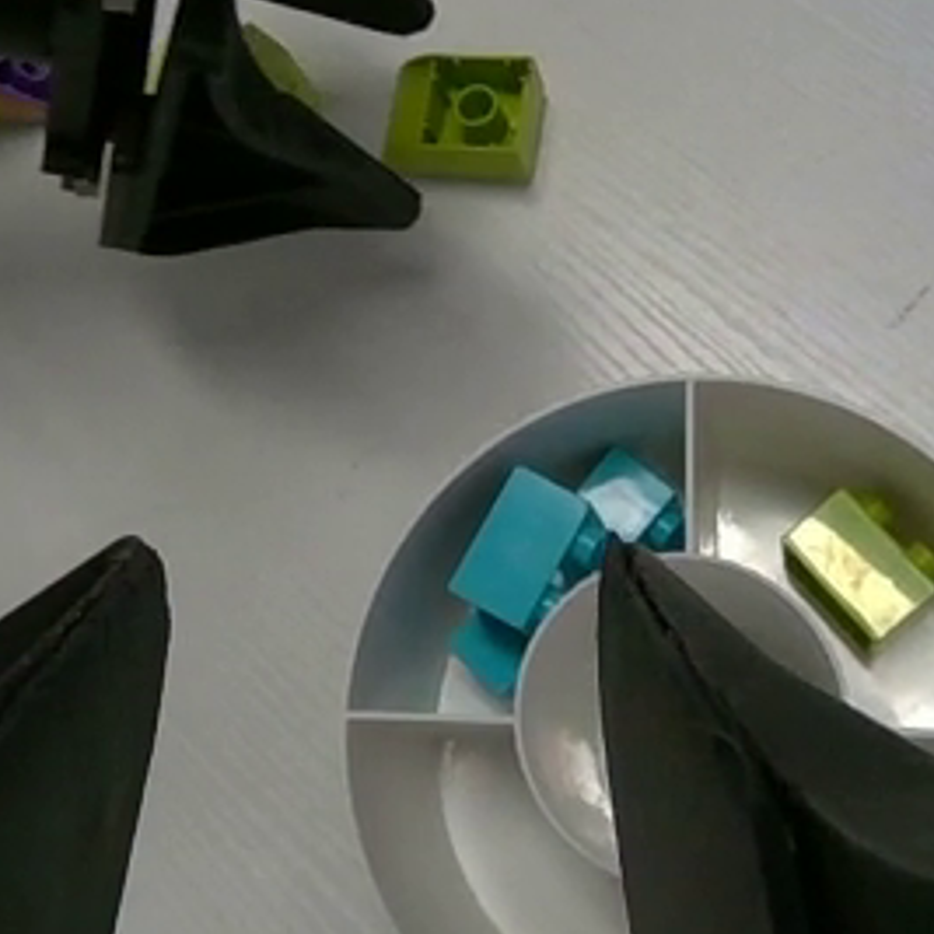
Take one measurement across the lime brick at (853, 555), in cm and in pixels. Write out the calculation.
Actual size ≈ 3.0 cm
Opposite edges: (812, 514), (911, 613)
Apparent size = √((911 - 812)² + (613 - 514)²) = 140 px
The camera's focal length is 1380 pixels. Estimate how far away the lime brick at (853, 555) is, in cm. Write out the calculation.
Depth = focal length · actual size / apparent size = 1380 · 3.0 / 140 = 29.6 cm
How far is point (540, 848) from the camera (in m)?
0.353
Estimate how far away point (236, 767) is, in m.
0.396
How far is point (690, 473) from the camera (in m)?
0.282
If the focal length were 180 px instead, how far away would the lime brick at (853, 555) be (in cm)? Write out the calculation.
Depth = focal length · actual size / apparent size = 180 · 3.0 / 140 = 3.9 cm
